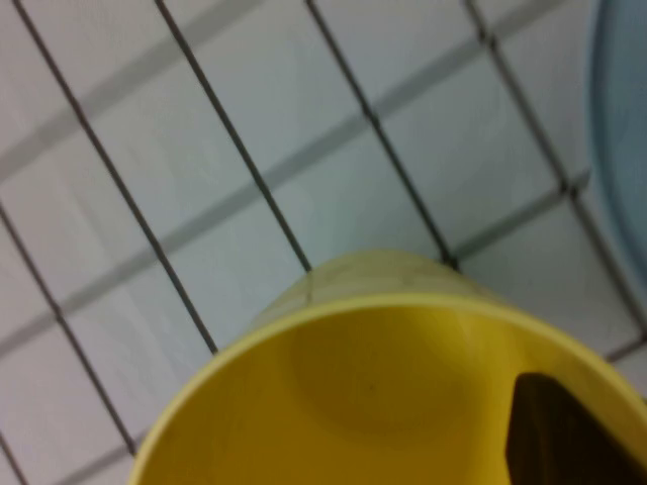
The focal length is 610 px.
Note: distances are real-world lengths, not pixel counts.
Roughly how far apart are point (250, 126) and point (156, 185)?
0.04m

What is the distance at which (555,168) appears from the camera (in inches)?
7.34

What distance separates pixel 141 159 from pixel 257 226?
0.04 meters

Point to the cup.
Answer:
[375, 384]

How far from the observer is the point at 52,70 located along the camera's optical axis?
0.658 feet

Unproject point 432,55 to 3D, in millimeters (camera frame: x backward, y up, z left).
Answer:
(-188, 60, -36)

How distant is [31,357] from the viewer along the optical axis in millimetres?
208

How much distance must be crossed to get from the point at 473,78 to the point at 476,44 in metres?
0.01

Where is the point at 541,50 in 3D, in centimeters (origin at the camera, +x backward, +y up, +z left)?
(-18.4, 6.0, -6.7)

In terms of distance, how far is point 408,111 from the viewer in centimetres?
18.9

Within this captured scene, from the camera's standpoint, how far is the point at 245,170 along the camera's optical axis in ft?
0.64

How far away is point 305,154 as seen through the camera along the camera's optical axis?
19.3cm

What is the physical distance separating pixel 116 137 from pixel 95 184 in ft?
0.06

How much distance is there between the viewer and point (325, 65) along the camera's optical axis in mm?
191

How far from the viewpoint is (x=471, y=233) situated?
0.621ft
